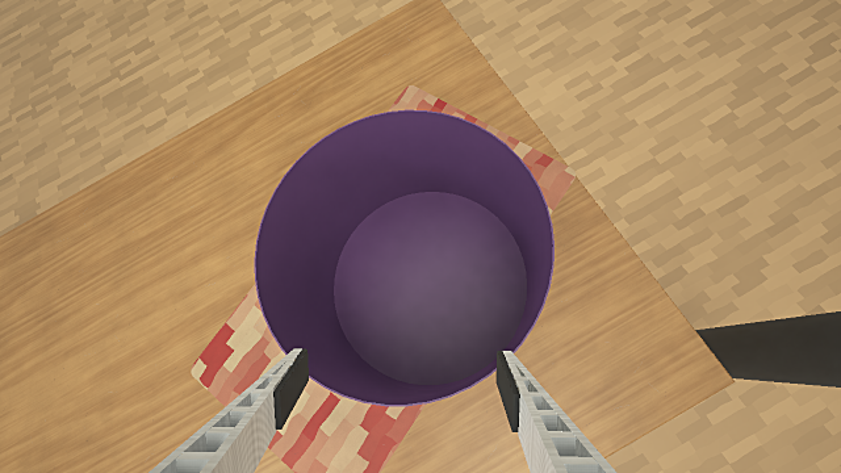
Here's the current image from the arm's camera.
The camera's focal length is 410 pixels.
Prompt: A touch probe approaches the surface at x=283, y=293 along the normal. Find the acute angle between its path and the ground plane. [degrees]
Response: 1

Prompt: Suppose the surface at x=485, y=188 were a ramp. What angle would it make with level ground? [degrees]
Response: 89

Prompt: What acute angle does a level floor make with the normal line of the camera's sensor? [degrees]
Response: 72

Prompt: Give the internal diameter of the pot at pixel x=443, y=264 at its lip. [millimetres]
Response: 242

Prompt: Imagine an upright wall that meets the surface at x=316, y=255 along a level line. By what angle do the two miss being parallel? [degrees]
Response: 1

